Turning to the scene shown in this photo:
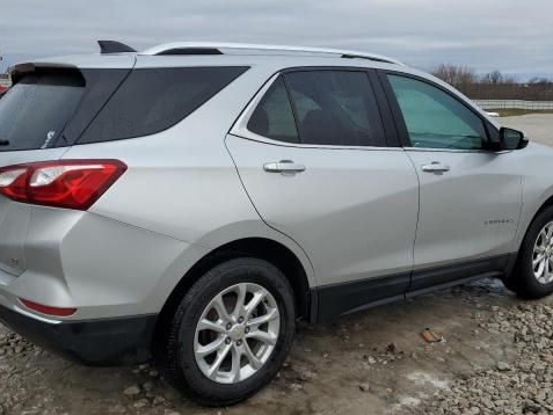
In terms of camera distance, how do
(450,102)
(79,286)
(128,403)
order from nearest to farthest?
(79,286), (128,403), (450,102)

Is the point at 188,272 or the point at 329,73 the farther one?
the point at 329,73

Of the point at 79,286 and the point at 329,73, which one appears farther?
the point at 329,73

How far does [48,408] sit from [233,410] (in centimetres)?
96

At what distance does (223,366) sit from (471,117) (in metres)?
2.47

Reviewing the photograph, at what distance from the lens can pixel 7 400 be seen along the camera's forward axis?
3.26 meters

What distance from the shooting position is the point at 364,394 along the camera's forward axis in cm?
341

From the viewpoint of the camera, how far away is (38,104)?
3.01 metres

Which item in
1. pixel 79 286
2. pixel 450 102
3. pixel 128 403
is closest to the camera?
pixel 79 286

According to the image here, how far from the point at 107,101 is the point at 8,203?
0.63 metres

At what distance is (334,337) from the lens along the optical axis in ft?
13.6

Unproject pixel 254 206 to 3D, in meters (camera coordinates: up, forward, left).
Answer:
(0.00, 3.03, 0.11)

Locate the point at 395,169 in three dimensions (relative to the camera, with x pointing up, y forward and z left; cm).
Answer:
(22, 368, -70)

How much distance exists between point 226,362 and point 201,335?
25 cm

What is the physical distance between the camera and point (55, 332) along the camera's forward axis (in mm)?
2673

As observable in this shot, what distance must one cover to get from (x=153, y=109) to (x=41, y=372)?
5.71ft

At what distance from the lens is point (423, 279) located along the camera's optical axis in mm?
3992

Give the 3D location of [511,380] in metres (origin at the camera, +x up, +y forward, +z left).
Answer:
(-1.01, 3.63, -1.37)

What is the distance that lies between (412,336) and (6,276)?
8.55ft

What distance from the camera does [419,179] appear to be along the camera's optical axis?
12.4ft

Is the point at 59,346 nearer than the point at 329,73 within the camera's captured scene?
Yes

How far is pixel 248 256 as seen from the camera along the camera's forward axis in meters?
3.15

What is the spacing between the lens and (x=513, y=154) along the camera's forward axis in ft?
14.9
